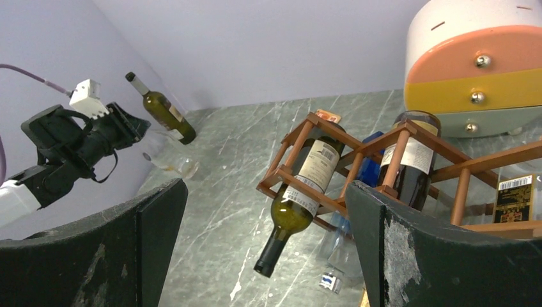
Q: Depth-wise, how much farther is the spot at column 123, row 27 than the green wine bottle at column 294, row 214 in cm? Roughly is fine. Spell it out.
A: Forty-five centimetres.
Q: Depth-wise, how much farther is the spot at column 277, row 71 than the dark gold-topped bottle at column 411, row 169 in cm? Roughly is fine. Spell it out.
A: Forty-four centimetres.
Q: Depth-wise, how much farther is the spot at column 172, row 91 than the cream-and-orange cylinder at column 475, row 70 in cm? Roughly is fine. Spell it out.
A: Sixty-three centimetres.
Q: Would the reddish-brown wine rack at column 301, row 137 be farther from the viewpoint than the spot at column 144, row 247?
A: Yes.
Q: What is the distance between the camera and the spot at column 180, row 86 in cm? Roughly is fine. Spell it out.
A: One hundred four centimetres.
